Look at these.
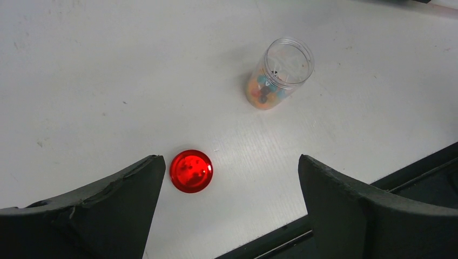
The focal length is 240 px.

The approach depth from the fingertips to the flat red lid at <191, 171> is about 0.100 m.
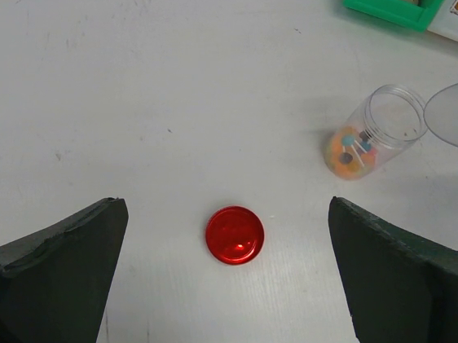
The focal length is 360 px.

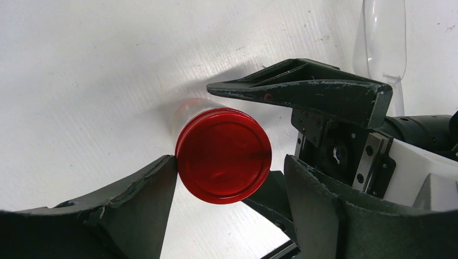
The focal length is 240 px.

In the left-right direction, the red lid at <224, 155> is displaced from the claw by 0.004 m left.
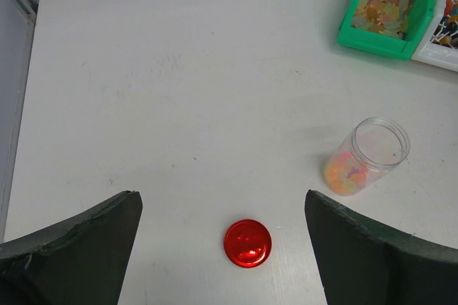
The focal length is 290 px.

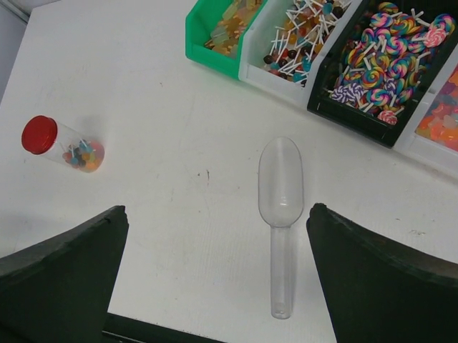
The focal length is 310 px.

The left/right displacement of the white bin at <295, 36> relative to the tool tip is 0.117 m right.
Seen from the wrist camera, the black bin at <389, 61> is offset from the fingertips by 0.222 m right.
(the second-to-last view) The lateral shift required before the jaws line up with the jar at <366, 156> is 0.158 m right.
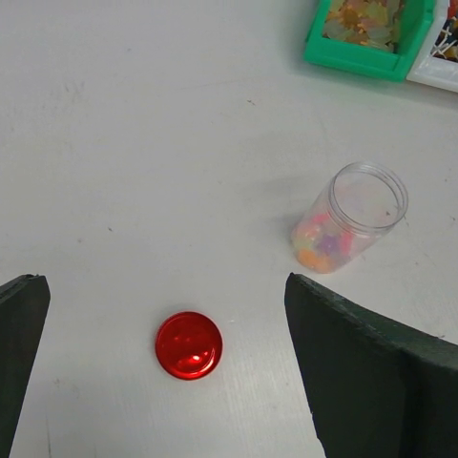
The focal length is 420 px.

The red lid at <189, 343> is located 0.263 m from the end effector's fingertips.
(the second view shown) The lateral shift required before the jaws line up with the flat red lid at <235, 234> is 0.008 m right.
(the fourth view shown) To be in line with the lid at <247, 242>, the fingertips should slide 0.033 m right.
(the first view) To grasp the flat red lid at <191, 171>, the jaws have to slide left.
